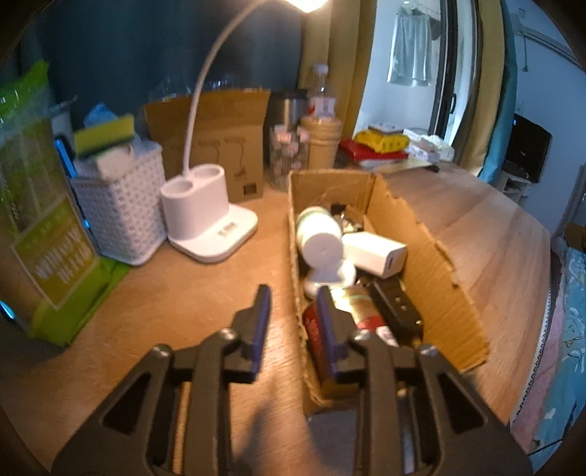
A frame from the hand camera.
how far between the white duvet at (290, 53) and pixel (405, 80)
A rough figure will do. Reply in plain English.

This image doesn't seem to have a white duvet in it.

Give the pixel coordinates of the white woven basket.

(121, 212)

